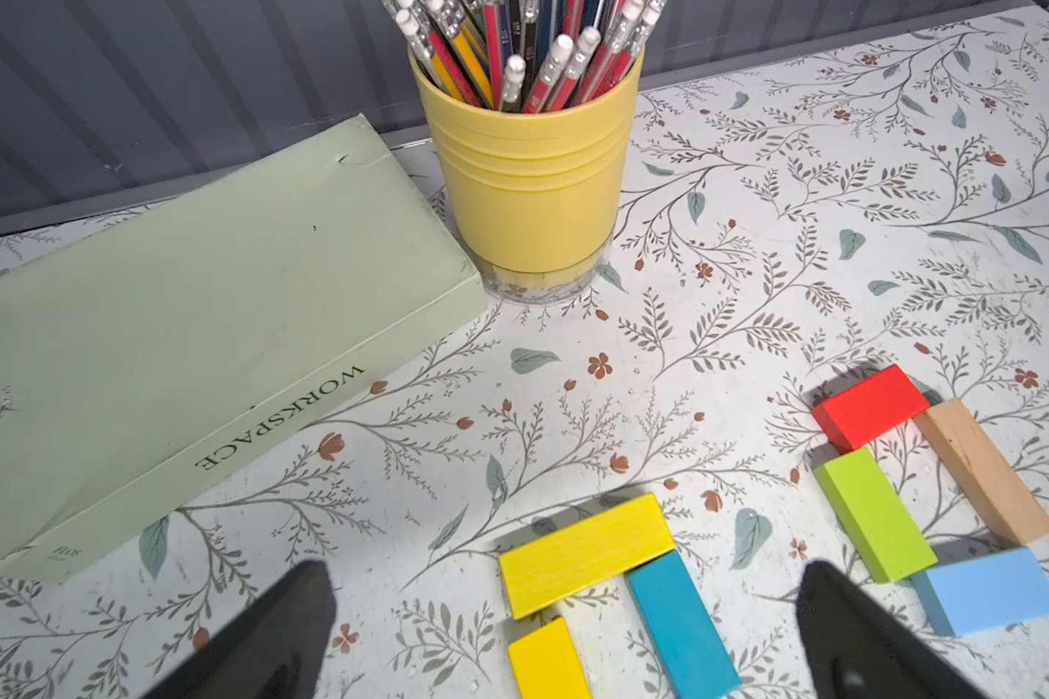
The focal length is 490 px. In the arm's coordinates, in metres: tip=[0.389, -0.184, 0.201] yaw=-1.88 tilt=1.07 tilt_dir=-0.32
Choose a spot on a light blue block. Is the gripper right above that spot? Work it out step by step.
Light blue block: at (993, 591)
Going straight down, the gripper lands at: (555, 629)
Error right in the image ≈ 0.221 m
Error up in the image ≈ 0.014 m
Image right, in the arm's axes = (cos(yaw), sin(yaw)) = (cos(-1.88), sin(-1.88)) = (-0.304, -0.953)
Image up, in the arm's axes = (-sin(yaw), cos(yaw)) = (0.953, -0.304)
Move = error right × image right + error up × image up = 0.221 × (-0.304, -0.953) + 0.014 × (0.953, -0.304) = (-0.054, -0.215) m
Target = tip + move = (0.389, -0.184) + (-0.054, -0.215) = (0.335, -0.399) m
Length of the move = √((-0.054)² + (-0.215)²) = 0.222 m
Lined up (within 0.02 m)? 0.222 ≥ 0.02, so no
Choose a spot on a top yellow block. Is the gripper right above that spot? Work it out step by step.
Top yellow block: at (618, 539)
Going straight down, the gripper lands at: (555, 629)
Error right in the image ≈ 0.033 m
Error up in the image ≈ 0.038 m
Image right, in the arm's axes = (cos(yaw), sin(yaw)) = (cos(-1.88), sin(-1.88)) = (-0.304, -0.953)
Image up, in the arm's axes = (-sin(yaw), cos(yaw)) = (0.953, -0.304)
Move = error right × image right + error up × image up = 0.033 × (-0.304, -0.953) + 0.038 × (0.953, -0.304) = (0.026, -0.043) m
Target = tip + move = (0.389, -0.184) + (0.026, -0.043) = (0.415, -0.227) m
Length of the move = √(0.026² + (-0.043)²) = 0.050 m
Lined up (within 0.02 m)? 0.050 ≥ 0.02, so no
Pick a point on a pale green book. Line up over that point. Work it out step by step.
Pale green book: at (155, 350)
Going straight down, the gripper lands at: (555, 629)
Error right in the image ≈ -0.231 m
Error up in the image ≈ 0.127 m
Image right, in the arm's axes = (cos(yaw), sin(yaw)) = (cos(-1.88), sin(-1.88)) = (-0.304, -0.953)
Image up, in the arm's axes = (-sin(yaw), cos(yaw)) = (0.953, -0.304)
Move = error right × image right + error up × image up = -0.231 × (-0.304, -0.953) + 0.127 × (0.953, -0.304) = (0.191, 0.182) m
Target = tip + move = (0.389, -0.184) + (0.191, 0.182) = (0.580, -0.002) m
Length of the move = √(0.191² + 0.182²) = 0.264 m
Already lined up (within 0.02 m)? 0.264 ≥ 0.02, so no
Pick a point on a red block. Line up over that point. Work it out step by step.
Red block: at (886, 399)
Going straight down, the gripper lands at: (555, 629)
Error right in the image ≈ 0.200 m
Error up in the image ≈ 0.110 m
Image right, in the arm's axes = (cos(yaw), sin(yaw)) = (cos(-1.88), sin(-1.88)) = (-0.304, -0.953)
Image up, in the arm's axes = (-sin(yaw), cos(yaw)) = (0.953, -0.304)
Move = error right × image right + error up × image up = 0.200 × (-0.304, -0.953) + 0.110 × (0.953, -0.304) = (0.044, -0.224) m
Target = tip + move = (0.389, -0.184) + (0.044, -0.224) = (0.433, -0.408) m
Length of the move = √(0.044² + (-0.224)²) = 0.228 m
Already lined up (within 0.02 m)? 0.228 ≥ 0.02, so no
